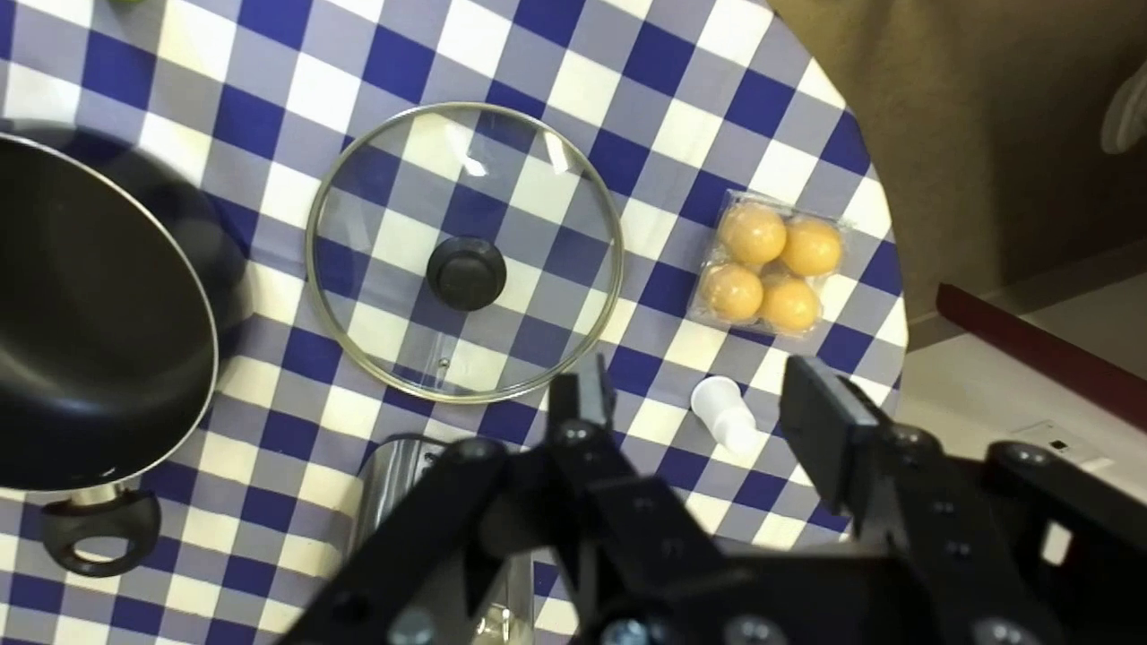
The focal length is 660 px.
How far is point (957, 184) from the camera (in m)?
1.352
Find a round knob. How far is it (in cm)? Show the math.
Position in the image: (468, 265)
Opposite edges: (426, 274), (505, 274)
Apparent size = 505 - 426 = 79 px
Physical size ≈ 5.9 cm
Distance = focal length × physical size / apparent size = 660 × 5.9 / 79 = 49.3 cm
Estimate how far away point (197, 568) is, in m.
0.623
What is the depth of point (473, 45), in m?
0.476
